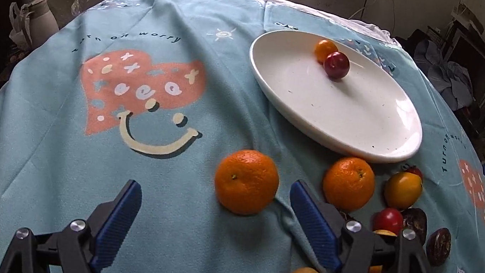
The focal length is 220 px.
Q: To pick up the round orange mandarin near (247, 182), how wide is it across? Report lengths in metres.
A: It measures about 0.044 m.
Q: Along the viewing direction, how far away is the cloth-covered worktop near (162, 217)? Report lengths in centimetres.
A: It's 13.6 cm away.
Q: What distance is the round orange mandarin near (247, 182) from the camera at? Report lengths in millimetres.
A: It's about 131 mm away.
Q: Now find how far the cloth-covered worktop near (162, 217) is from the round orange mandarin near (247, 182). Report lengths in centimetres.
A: The distance is about 6.2 cm.
